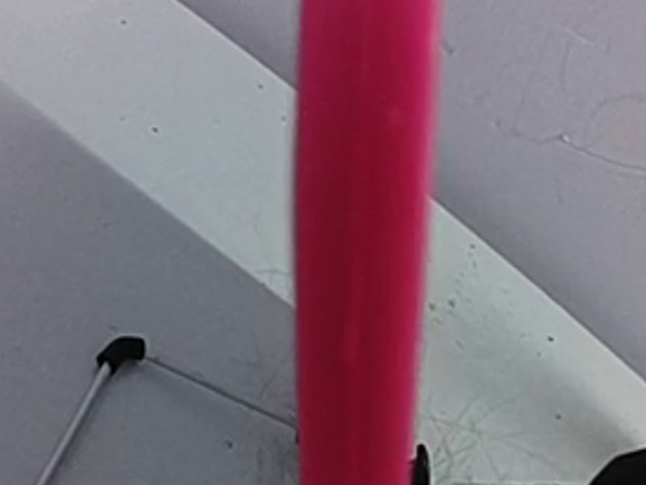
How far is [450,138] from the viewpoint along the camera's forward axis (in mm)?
698

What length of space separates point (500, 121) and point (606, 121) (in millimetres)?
91

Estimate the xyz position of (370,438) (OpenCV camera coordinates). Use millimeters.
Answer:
(3, 11, 45)

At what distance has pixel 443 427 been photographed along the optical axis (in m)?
0.464

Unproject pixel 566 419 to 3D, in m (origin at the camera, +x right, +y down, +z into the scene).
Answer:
(0.176, 0.126, 0.553)

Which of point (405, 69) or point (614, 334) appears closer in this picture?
point (405, 69)

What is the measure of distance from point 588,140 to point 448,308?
0.206 meters

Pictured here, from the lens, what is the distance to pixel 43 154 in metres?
0.448

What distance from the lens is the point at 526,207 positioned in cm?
69.0

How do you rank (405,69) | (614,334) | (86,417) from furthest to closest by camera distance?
(614,334)
(86,417)
(405,69)

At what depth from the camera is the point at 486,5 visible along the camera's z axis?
2.139 ft

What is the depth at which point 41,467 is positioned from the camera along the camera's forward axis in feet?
0.984

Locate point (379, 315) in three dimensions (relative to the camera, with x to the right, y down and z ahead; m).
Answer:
(0.003, 0.004, 0.042)

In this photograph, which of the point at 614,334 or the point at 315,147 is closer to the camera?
the point at 315,147

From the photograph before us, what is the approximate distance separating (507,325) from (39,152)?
0.363 meters

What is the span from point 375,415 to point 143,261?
397 mm

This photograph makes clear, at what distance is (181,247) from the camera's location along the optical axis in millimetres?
458

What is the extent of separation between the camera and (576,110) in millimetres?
650

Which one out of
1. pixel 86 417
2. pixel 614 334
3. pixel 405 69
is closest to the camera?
pixel 405 69

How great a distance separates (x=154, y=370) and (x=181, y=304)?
0.178 feet

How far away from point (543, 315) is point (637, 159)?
0.156 m

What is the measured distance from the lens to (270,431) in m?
0.386
